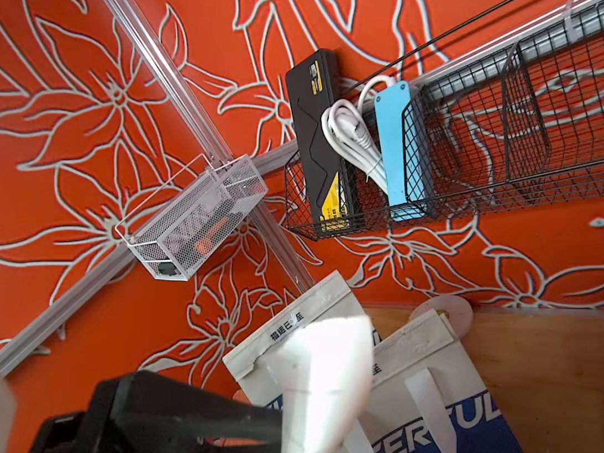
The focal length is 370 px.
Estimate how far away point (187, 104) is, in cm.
80.1
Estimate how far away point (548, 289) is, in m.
0.603
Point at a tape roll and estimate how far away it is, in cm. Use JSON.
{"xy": [465, 317], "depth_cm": 67.4}
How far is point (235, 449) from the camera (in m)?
0.160
